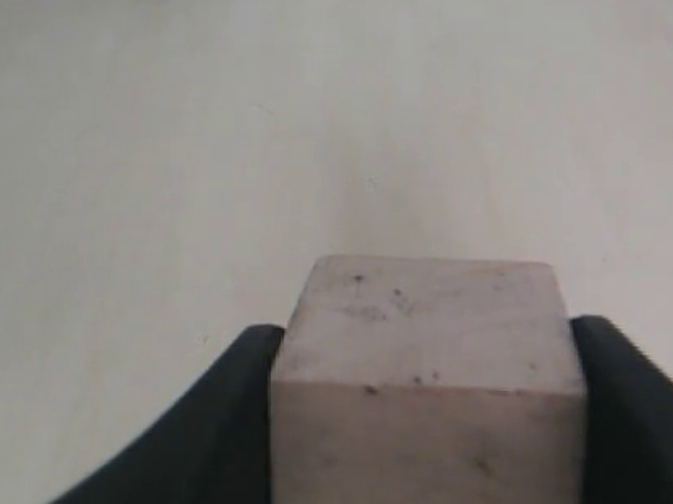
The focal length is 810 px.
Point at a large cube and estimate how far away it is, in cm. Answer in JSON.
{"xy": [430, 394], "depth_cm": 9.7}
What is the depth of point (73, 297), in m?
0.44
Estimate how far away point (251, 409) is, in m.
0.10
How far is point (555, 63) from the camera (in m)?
0.64
